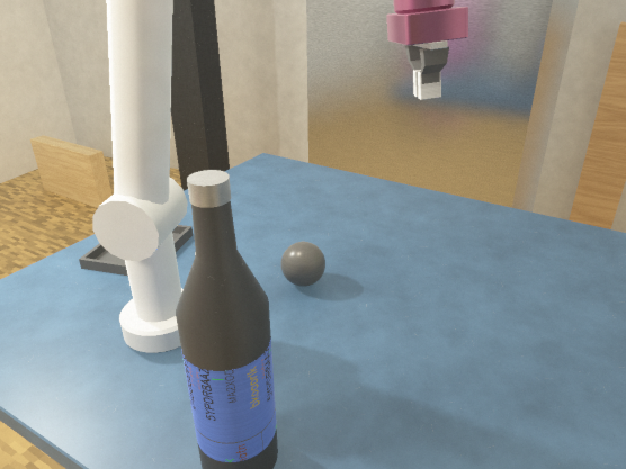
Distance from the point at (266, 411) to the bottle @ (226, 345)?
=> 3.8 inches.
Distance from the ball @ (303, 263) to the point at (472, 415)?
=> 11.9 inches.
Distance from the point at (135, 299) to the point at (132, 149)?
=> 8.0 inches.
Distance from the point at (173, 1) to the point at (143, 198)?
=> 63.9 inches.
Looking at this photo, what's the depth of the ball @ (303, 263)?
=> 28.5 inches.
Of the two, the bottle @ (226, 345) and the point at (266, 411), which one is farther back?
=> The point at (266, 411).
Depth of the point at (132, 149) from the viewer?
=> 20.7 inches.
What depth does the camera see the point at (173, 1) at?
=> 74.7 inches.
